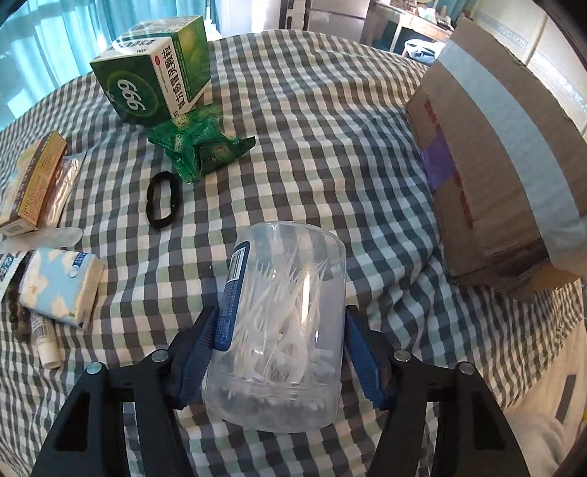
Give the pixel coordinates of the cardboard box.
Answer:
(513,185)

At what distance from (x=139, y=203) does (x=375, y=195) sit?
0.611 feet

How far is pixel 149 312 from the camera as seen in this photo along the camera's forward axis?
0.400 feet

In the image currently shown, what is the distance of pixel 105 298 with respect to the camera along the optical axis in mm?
123

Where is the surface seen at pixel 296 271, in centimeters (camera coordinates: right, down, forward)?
(0.1, 1.4, 10.2)

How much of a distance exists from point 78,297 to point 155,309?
5.7 cm

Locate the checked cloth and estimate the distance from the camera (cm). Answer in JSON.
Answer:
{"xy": [327, 145], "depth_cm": 18.7}

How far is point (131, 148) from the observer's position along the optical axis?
17.3 centimetres

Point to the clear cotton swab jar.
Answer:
(279, 320)

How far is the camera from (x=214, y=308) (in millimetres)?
104

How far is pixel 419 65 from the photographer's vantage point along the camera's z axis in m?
0.313

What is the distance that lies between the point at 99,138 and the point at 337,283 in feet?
0.864

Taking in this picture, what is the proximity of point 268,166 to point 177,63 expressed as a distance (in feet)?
0.394

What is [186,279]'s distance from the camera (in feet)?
0.444

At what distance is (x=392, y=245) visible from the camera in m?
0.162

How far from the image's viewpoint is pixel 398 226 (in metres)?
0.174

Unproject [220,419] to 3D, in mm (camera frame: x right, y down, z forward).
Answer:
(-42, 107, 107)

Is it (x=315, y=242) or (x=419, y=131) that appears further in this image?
(x=419, y=131)

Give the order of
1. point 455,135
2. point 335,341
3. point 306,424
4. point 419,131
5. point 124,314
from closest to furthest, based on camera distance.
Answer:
1. point 306,424
2. point 335,341
3. point 124,314
4. point 455,135
5. point 419,131

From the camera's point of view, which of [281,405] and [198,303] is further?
[198,303]
